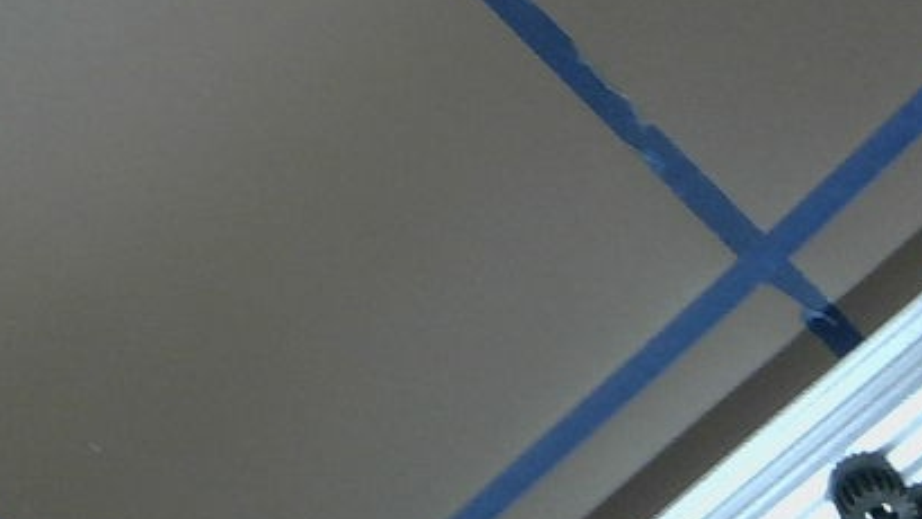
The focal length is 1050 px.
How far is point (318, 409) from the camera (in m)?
0.324
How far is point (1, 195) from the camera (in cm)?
31.9
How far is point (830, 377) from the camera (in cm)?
30.7
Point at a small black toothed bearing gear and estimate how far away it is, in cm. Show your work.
Pixel: (869, 490)
Edges: (841, 515), (903, 484)
Span in pixels = sqrt((903 - 841)^2 + (515 - 484)^2) = 69 px
True span ≈ 2.0 cm
Depth = focal length * true span / span in pixels = 1050 * 2.0 / 69 = 30.4 cm
